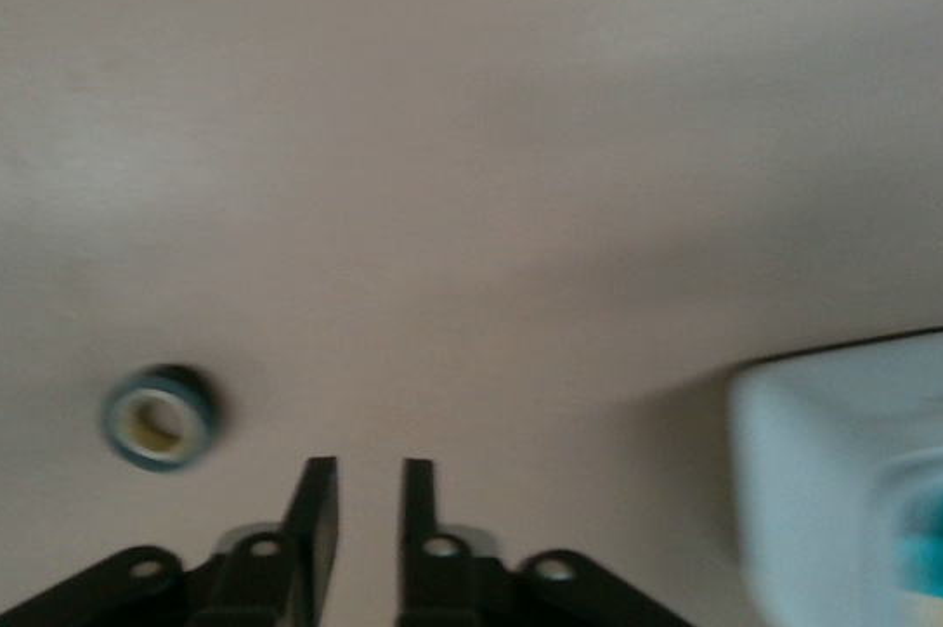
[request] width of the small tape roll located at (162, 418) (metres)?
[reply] Something like 0.053m.
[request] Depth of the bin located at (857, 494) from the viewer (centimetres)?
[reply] I'd say 23.9cm.
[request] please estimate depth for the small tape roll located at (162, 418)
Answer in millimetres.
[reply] Roughly 342mm.
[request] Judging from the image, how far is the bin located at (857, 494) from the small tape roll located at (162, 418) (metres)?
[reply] I'd say 0.305m.
